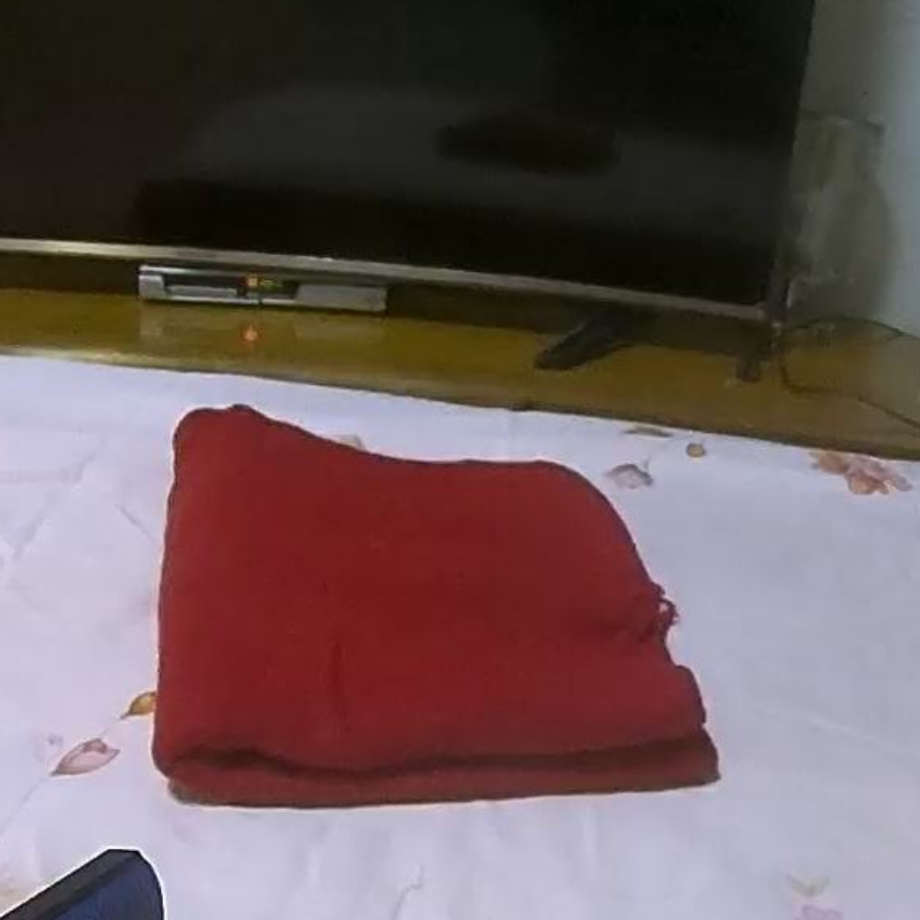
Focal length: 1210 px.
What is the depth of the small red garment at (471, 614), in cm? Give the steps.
Real size ≈ 21.3 cm
Edge pixels: (160, 602), (669, 623)
Apparent size = √((669 - 160)² + (623 - 602)²) = 509 px
Distance = focal length · real size / apparent size = 1210 · 21.3 / 509 = 50.6 cm
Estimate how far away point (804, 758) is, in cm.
50.4
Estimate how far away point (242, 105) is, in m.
1.141
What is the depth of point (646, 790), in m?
0.466
